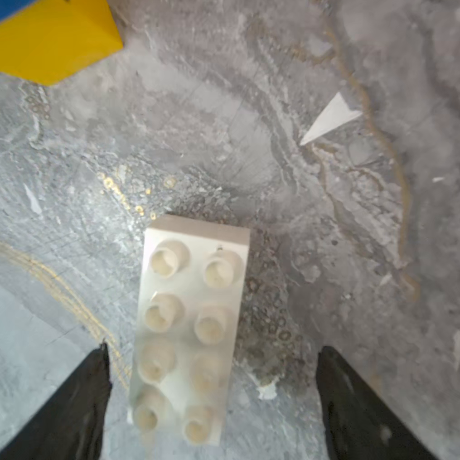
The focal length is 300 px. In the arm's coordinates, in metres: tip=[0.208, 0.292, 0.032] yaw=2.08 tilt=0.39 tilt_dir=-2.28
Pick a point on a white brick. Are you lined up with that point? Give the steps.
White brick: pixel (188, 331)
Where the gripper would land: (216, 367)
Gap right in the image ≈ -0.009 m
Gap up in the image ≈ 0.011 m
Image right, in the arm's axes = (cos(yaw), sin(yaw)) = (cos(2.08), sin(2.08)) = (-0.487, 0.873)
Image up, in the arm's axes = (-sin(yaw), cos(yaw)) = (-0.873, -0.487)
Move = gap right × image right + gap up × image up = -0.009 × (-0.487, 0.873) + 0.011 × (-0.873, -0.487) = (-0.005, -0.013) m
New position = tip + move = (0.208, 0.292) + (-0.005, -0.013) = (0.203, 0.279) m
Distance to move = √((-0.005)² + (-0.013)²) = 0.014 m
Lined up (within 0.02 m)? 0.014 < 0.02, so yes
